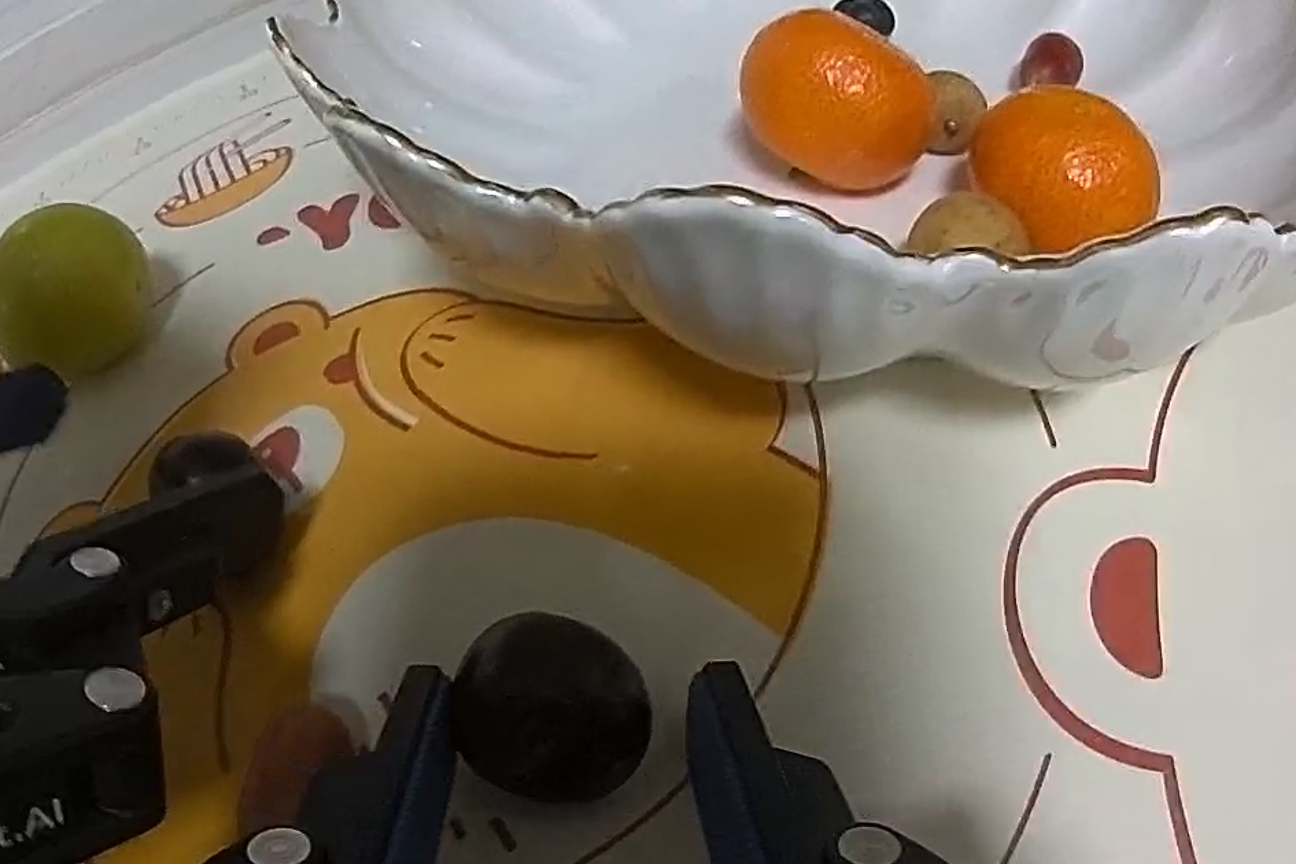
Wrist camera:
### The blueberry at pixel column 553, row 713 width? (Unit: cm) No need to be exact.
3 centimetres

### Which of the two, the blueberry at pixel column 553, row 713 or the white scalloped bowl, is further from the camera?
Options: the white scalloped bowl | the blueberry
the white scalloped bowl

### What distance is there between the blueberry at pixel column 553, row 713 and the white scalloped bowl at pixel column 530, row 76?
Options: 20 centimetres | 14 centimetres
20 centimetres

